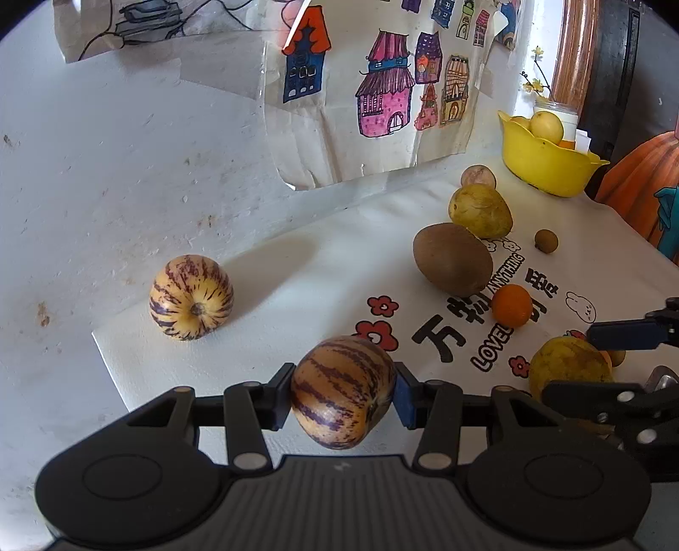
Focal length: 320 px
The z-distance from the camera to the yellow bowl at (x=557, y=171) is 38.6 centimeters.
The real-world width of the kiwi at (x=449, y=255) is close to 6.4 centimeters.
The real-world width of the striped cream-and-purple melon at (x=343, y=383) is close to 4.1 centimeters.
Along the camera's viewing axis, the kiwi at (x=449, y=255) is 21.1 centimeters out.
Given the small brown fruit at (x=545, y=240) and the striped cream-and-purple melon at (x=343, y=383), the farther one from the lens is the small brown fruit.
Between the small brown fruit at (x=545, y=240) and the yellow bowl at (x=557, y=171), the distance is 19.8 centimeters.
